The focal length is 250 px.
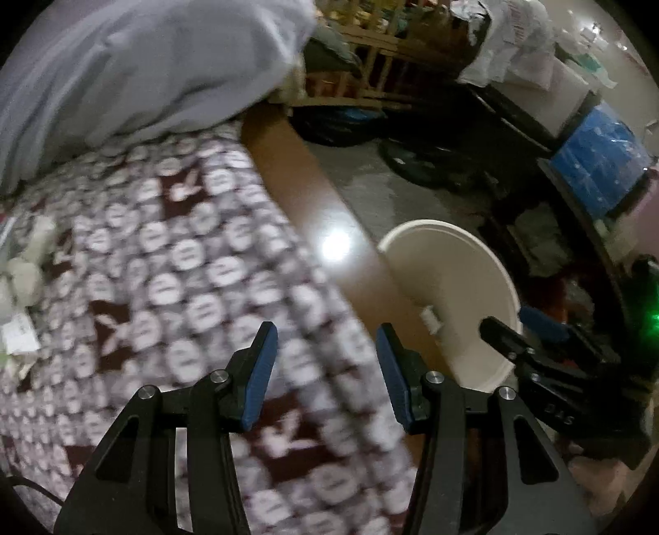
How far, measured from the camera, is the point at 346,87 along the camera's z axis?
80.8 centimetres

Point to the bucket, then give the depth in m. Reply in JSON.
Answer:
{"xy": [453, 280], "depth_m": 0.435}

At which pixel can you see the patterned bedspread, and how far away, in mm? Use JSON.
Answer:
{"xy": [173, 264], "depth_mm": 172}

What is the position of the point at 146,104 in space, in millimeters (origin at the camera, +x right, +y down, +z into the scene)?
(-187, -171, 172)

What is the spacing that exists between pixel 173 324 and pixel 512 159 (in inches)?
48.54

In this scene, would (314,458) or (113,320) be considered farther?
(113,320)

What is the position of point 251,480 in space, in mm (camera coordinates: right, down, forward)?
(-45, 129, 109)

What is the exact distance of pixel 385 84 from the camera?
830 millimetres

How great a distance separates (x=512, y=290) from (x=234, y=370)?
421 millimetres

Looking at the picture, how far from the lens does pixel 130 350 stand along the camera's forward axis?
131 millimetres

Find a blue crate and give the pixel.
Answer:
(597, 165)

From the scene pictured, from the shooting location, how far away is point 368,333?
0.174 meters

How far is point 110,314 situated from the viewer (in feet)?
0.467

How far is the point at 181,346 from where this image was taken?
0.141 metres

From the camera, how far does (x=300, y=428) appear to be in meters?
0.129

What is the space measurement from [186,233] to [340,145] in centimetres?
98.3

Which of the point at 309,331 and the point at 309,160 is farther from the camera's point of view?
the point at 309,160

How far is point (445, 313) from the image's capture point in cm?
48.0

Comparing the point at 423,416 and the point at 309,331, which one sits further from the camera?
the point at 309,331

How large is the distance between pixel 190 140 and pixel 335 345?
0.258 metres
